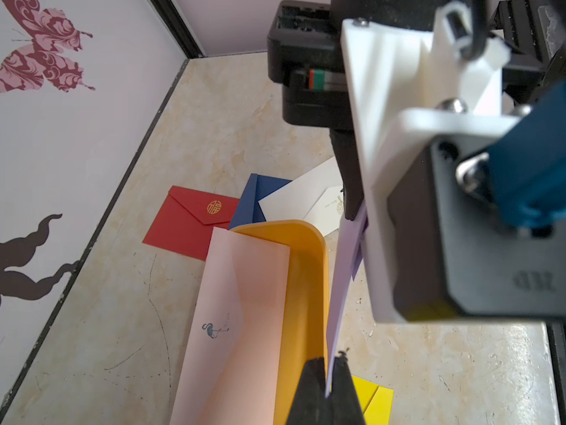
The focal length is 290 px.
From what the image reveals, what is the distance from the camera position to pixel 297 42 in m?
0.097

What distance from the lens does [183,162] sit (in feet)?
1.962

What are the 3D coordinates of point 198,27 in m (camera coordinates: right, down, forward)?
(-0.206, -0.435, 0.758)

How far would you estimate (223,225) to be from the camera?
49.2 cm

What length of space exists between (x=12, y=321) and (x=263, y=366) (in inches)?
16.96

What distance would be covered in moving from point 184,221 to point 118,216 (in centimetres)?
14.9

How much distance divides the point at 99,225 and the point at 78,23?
0.358 metres

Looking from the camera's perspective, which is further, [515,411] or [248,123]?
[248,123]

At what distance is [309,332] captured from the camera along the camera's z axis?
14.40 inches

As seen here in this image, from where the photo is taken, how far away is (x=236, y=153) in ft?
1.843

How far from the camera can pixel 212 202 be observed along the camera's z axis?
523mm

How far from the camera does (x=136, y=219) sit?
1.855 feet

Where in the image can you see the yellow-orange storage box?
(323,271)

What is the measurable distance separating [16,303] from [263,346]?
1.409ft

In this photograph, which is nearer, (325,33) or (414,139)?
(414,139)

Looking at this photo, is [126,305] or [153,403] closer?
[153,403]

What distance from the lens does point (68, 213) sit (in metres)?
0.583

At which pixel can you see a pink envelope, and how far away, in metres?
[236,324], 0.342 metres

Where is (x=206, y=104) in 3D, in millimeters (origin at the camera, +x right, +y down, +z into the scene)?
(-163, -223, 661)
